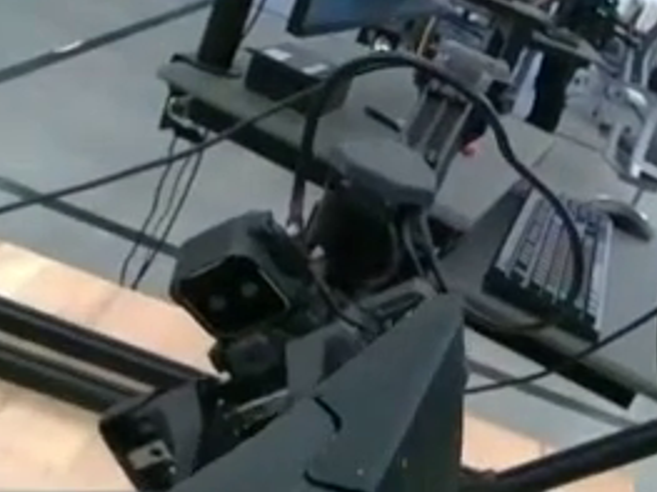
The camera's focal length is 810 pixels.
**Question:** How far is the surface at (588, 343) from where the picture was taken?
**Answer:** About 0.94 meters.

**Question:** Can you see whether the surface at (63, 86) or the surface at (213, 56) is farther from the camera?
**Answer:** The surface at (63, 86).

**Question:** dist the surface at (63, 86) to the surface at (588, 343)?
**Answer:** About 2.92 meters.

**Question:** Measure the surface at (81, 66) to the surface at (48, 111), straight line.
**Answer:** About 0.53 meters.

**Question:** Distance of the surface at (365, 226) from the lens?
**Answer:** About 0.46 meters.

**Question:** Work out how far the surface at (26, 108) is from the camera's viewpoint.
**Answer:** About 3.13 meters.

